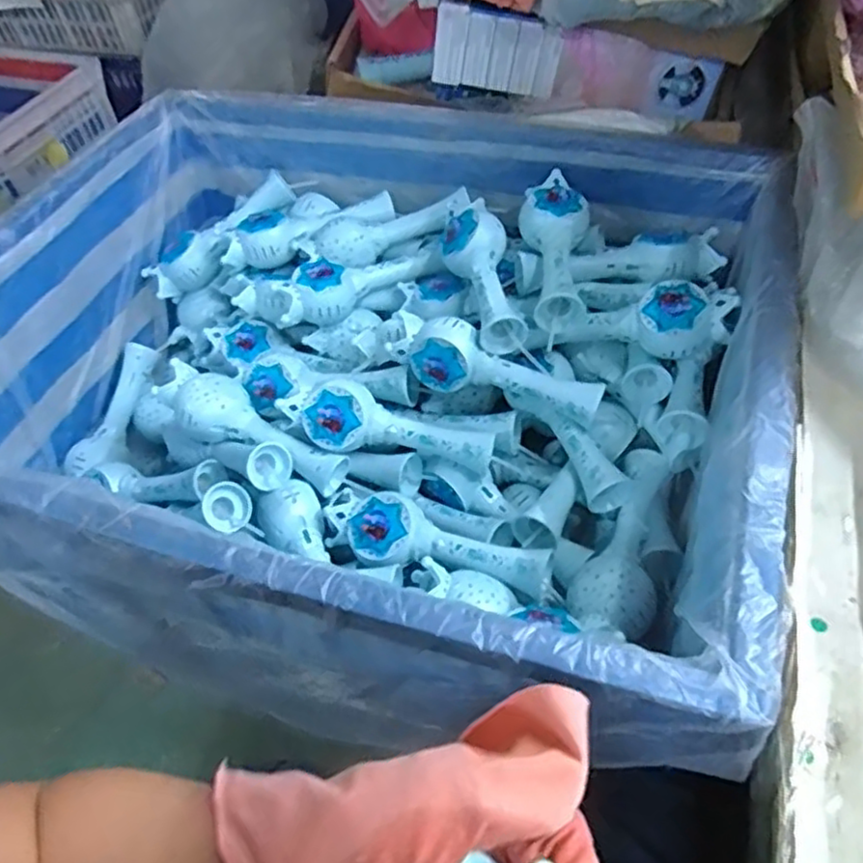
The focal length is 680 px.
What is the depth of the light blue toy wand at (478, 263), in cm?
77.2
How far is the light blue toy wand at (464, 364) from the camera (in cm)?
72.2
